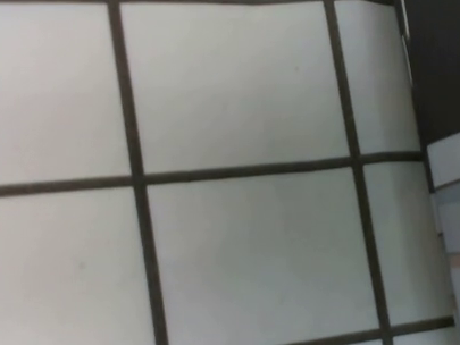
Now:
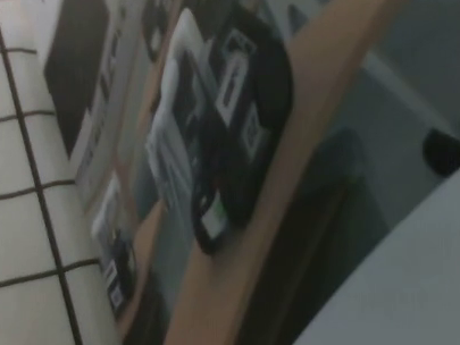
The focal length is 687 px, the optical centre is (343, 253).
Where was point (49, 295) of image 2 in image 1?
[333, 303]
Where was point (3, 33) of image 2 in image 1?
out of view
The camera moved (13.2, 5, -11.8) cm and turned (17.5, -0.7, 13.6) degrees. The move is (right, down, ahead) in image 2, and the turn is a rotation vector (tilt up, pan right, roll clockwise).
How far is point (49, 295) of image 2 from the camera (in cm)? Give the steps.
In image 1: (333, 303)
Lens distortion: small
Without the rotation = (333, 303) rotated by (-17.5, 0.7, -13.6) degrees = (380, 524)
Shift in x = 380 - 49 = 331 px
Pixels from centre = 380 - 343 = 37 px
Depth = (focal length * move right - pixels from centre * move ahead) / shift = (687 * 13.2 - 37 * (-11.8)) / 331 = (9068.4 - (-436.6)) / 331 = 9505 / 331 = 28.7 cm
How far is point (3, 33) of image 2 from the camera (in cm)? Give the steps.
In image 1: out of view, so can't triangulate
Depth by eye: about 34.3 cm
